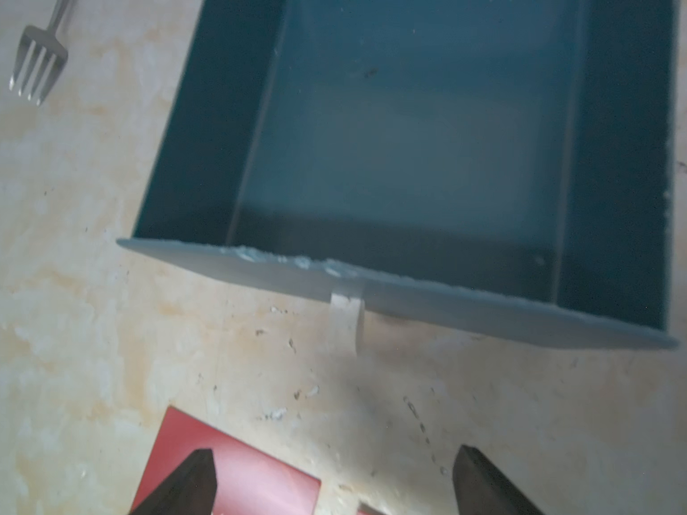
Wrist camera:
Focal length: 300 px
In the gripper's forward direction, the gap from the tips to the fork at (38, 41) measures 25 cm.
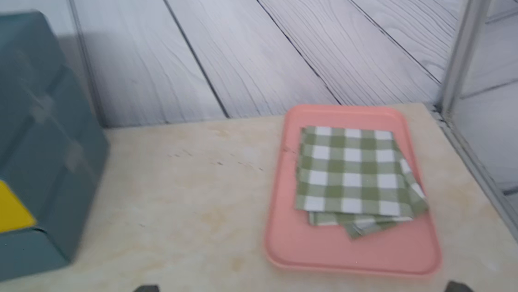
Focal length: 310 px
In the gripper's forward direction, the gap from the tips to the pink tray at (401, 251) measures 20 cm.
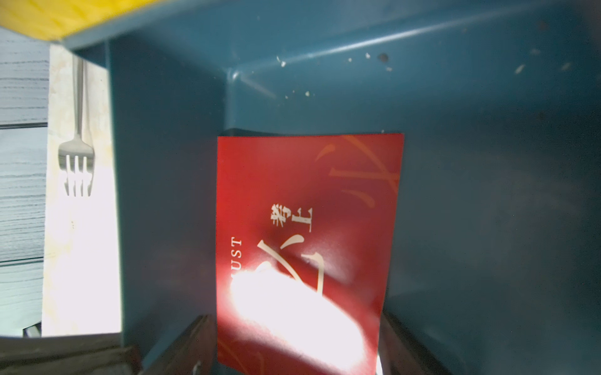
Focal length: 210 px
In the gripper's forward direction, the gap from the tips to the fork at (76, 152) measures 17 cm.
